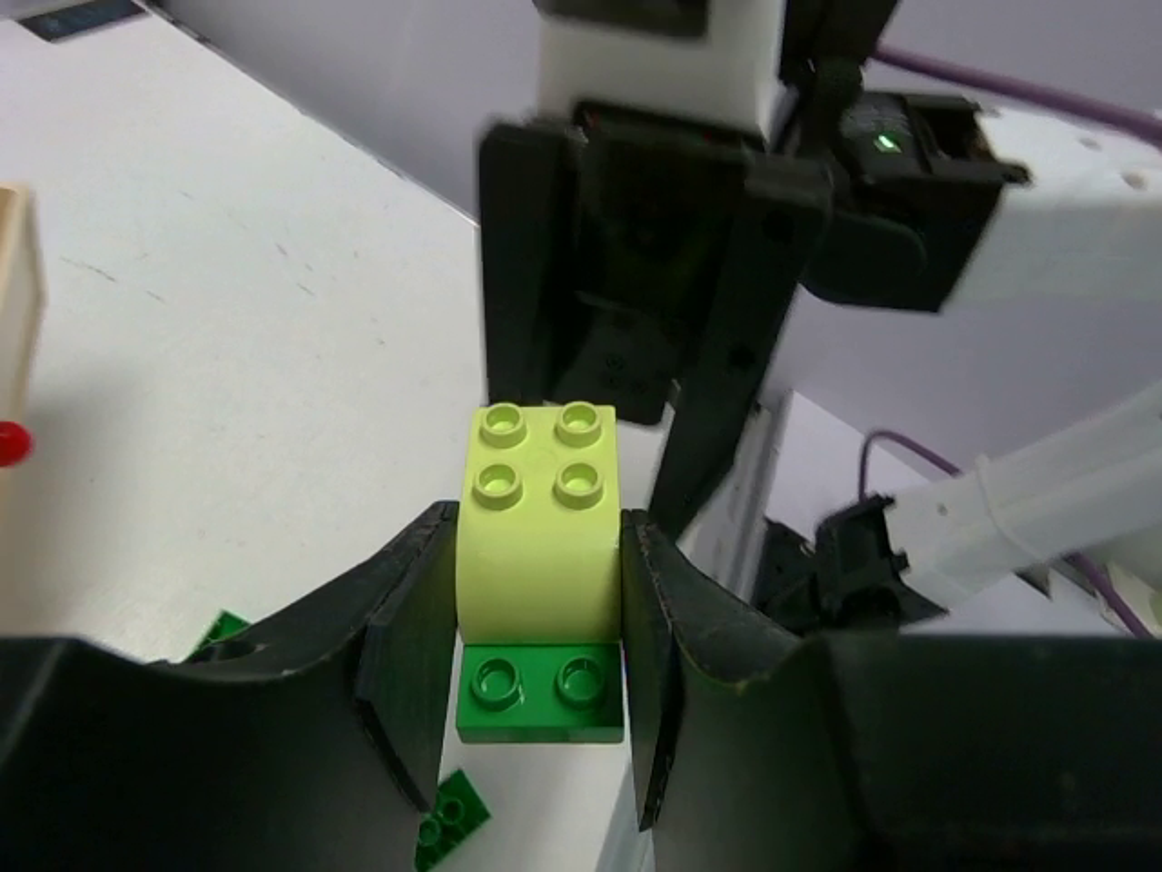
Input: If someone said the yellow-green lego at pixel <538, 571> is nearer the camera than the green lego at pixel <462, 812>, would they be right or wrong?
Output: right
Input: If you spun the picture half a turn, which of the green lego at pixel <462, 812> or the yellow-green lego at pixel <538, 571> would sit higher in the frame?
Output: the green lego
